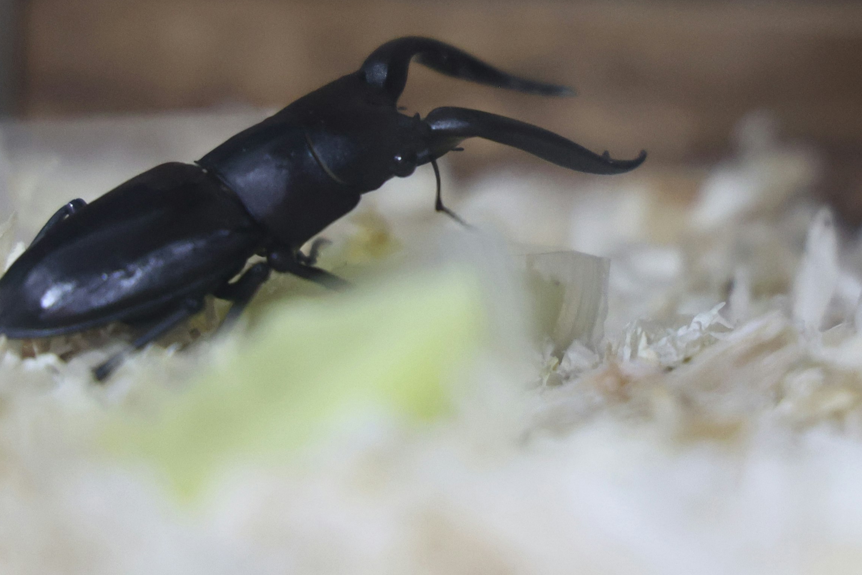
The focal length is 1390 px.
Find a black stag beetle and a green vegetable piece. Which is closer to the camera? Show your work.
Black stag beetle: pixel (254, 205), depth ~ 14.2 cm
Green vegetable piece: pixel (316, 376), depth ~ 11.2 cm
Compare the depths: 11.2 < 14.2
Closer: green vegetable piece
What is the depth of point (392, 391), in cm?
11.1
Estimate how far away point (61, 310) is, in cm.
13.2
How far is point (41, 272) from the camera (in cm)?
13.3
